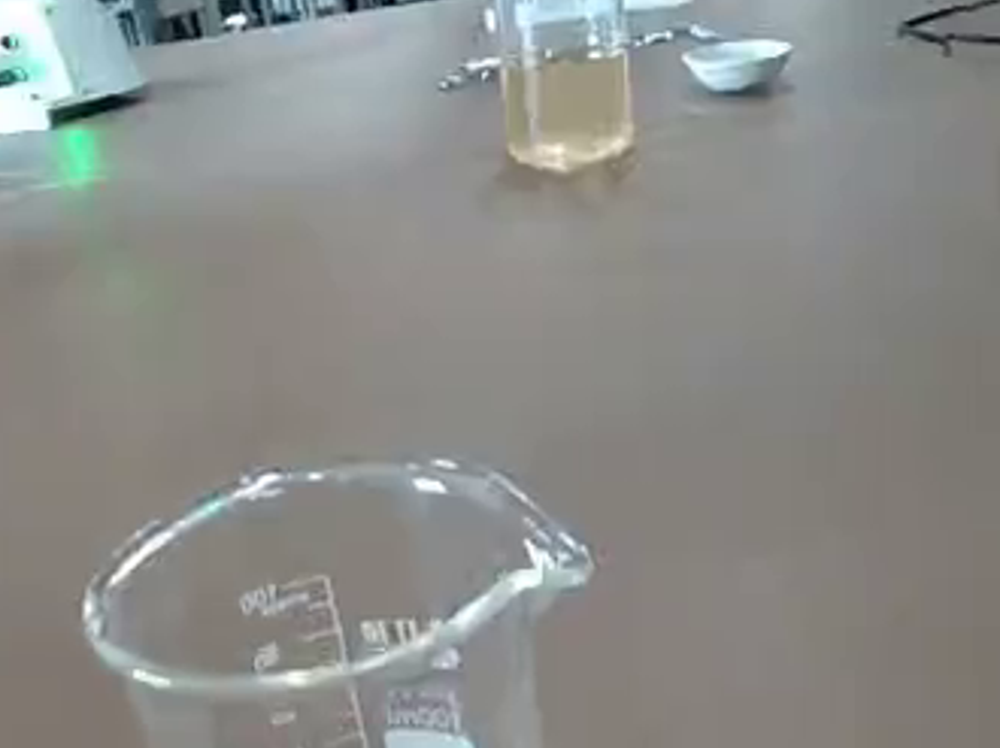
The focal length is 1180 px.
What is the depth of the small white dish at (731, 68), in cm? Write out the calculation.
Physical size ≈ 6.0 cm
Edges: (686, 66), (783, 66)
Size in the image = 783 - 686 = 97 px
Depth = focal length · physical size / size in the image = 1180 · 6.0 / 97 = 73.0 cm
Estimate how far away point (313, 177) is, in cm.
71.6
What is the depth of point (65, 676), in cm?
26.6
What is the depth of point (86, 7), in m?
1.102
